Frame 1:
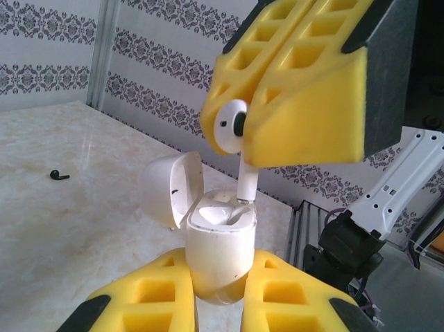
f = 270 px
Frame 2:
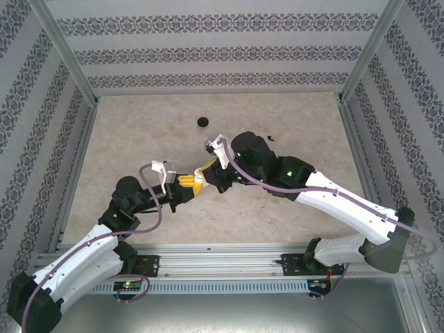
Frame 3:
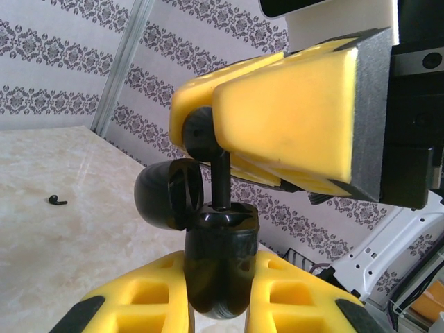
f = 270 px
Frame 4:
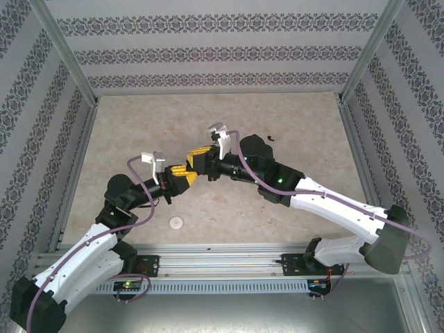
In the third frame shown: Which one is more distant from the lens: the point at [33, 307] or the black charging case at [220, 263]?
point at [33, 307]

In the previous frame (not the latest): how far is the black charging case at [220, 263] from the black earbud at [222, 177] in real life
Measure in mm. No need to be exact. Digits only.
23

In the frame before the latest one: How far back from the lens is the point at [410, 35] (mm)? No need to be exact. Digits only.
153

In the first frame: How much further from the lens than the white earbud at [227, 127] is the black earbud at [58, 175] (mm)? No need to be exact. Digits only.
415

